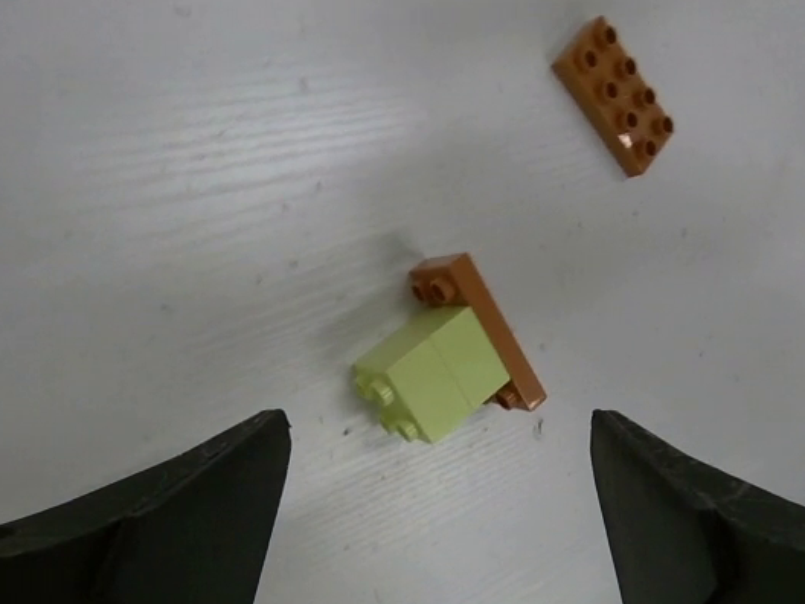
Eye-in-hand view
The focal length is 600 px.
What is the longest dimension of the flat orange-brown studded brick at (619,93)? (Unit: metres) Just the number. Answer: 0.063
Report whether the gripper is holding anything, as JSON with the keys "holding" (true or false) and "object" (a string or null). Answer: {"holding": false, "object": null}
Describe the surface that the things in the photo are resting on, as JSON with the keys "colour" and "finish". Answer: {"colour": "whitish grey", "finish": "smooth, slightly shiny, with small marks"}
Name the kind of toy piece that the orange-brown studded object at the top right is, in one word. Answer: brick
